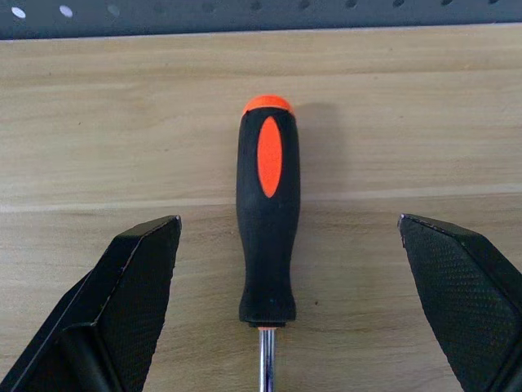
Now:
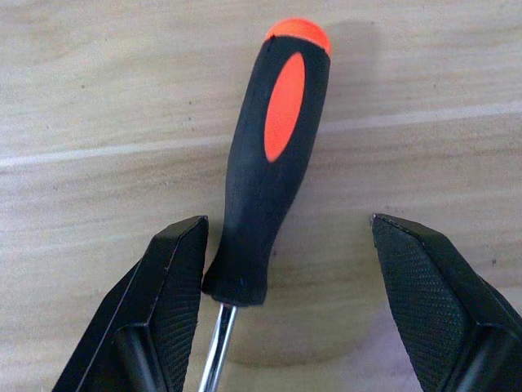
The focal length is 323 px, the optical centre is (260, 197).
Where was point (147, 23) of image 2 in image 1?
[223, 106]
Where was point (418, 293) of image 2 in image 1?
on the gripper
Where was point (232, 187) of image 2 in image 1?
moved
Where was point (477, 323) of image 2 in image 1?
on the gripper
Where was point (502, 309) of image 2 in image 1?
on the gripper
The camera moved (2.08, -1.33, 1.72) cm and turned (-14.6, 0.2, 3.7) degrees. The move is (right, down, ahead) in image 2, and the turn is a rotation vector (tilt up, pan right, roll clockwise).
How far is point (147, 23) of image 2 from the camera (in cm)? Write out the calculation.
Same point in image 1: (223, 106)
Lens distortion: small
Without the rotation = (223, 106) rotated by (14.6, -0.2, -3.7) degrees = (208, 11)
Parallax in x = 208 − 147 = 61 px
Pixels from centre = 208 − 260 = -52 px
Depth = (focal length × move right − pixels from centre × move ahead) / parallax = (323 × 2.08 − (-52) × 1.72) / 61 = (671.84 − (-89.44)) / 61 = 761.28 / 61 = 12.5 cm
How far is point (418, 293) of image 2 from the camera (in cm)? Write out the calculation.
Same point in image 1: it moves with the camera, so can't triangulate
Depth ≈ 7.4 cm
